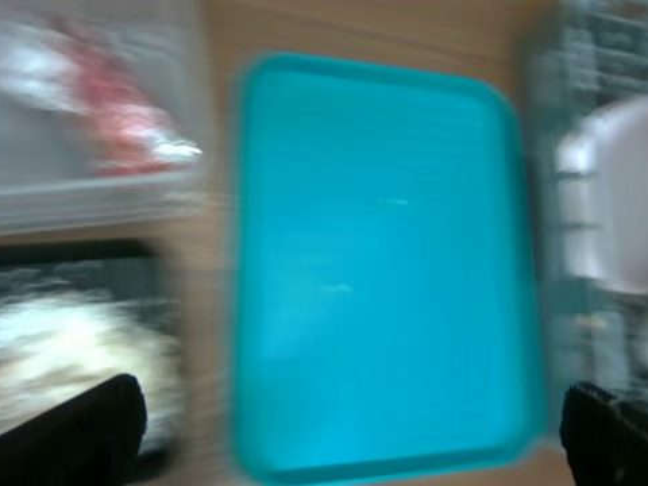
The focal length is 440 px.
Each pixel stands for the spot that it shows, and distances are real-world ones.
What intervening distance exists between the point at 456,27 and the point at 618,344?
0.41 meters

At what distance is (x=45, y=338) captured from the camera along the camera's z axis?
1.212 feet

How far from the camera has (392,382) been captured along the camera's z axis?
0.42m

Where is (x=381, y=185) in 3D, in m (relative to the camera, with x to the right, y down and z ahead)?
(0.061, -0.060, 0.461)

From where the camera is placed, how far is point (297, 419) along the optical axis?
0.40 m

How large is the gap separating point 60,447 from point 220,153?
0.39m

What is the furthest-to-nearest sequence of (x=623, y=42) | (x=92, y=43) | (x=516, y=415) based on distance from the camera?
(x=623, y=42), (x=516, y=415), (x=92, y=43)

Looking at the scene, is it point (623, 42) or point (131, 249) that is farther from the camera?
point (623, 42)

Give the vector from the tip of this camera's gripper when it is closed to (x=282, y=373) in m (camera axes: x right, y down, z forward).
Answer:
(-0.043, 0.085, 0.310)

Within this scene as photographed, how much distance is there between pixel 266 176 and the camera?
437mm

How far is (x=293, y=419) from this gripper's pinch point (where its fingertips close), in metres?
0.33

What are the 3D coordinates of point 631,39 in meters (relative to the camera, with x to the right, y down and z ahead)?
(0.378, -0.250, 0.509)

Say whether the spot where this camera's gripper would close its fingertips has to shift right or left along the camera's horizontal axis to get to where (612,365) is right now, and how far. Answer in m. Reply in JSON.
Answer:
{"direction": "right", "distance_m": 0.255}

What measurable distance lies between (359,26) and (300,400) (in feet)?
1.33

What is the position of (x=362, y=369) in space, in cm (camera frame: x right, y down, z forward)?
(3.8, 12.2, 42.0)

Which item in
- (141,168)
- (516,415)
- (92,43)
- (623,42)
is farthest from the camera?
(623,42)

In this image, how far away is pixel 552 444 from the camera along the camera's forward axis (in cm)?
43.6

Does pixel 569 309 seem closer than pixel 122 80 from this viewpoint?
No

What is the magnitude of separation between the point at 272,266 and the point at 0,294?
218 mm

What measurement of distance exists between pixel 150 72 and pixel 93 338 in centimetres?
24.8

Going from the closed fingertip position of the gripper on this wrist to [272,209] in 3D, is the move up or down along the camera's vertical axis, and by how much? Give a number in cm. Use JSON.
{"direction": "up", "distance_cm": 6.6}

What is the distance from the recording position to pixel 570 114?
0.43 metres

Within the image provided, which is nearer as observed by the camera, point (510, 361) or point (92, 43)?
point (92, 43)

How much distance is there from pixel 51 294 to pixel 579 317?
47.5cm

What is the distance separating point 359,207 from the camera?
0.45 meters

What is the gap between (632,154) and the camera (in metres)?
0.42

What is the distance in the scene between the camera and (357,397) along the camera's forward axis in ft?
1.36
